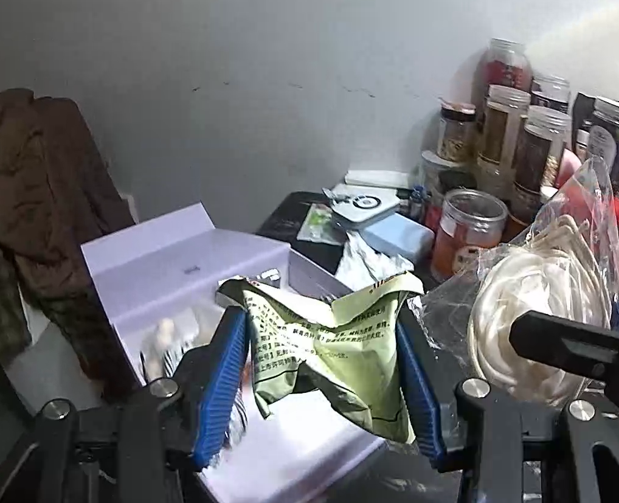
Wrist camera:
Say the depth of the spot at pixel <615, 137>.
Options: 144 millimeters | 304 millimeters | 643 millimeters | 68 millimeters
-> 304 millimeters
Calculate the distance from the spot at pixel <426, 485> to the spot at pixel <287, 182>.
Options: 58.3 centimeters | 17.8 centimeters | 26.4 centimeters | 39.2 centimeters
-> 58.3 centimeters
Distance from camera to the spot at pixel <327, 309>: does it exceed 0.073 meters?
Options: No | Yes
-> Yes
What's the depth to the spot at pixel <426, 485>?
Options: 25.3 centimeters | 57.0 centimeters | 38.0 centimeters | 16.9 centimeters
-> 25.3 centimeters
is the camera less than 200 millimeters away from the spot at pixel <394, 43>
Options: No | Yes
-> No
